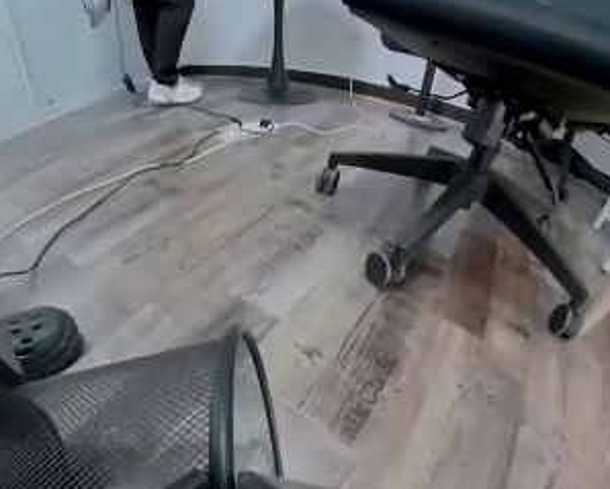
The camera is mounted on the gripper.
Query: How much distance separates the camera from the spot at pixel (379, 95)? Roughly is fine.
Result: 2038 millimeters.
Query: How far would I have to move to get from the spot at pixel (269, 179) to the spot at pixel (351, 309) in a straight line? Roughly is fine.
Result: 505 millimeters.
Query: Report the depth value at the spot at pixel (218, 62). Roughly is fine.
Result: 2377 millimeters.
